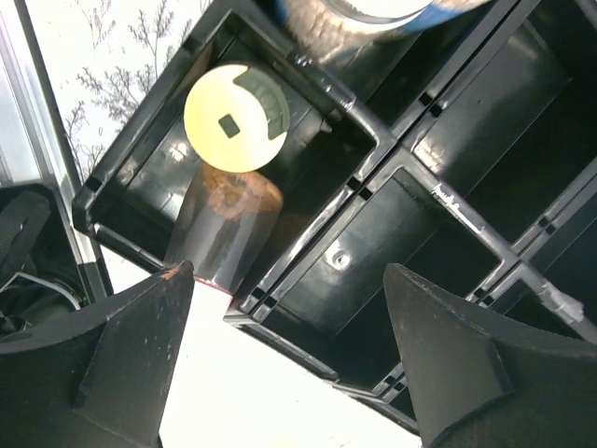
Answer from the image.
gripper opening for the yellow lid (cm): 4.6
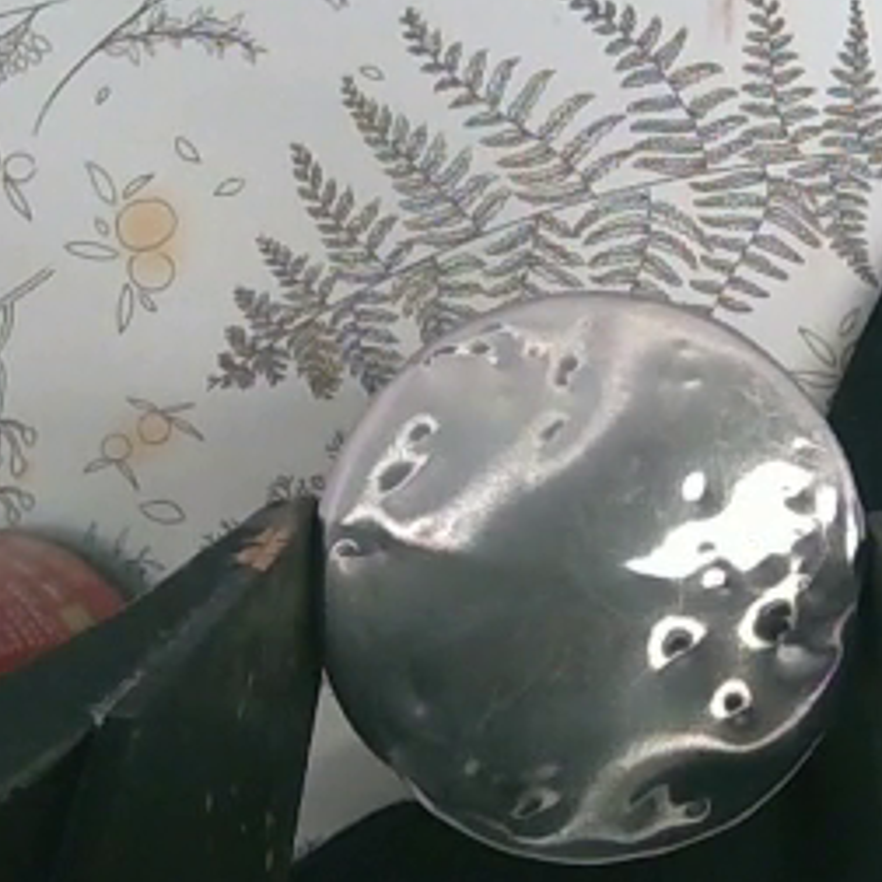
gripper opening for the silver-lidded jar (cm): 5.3
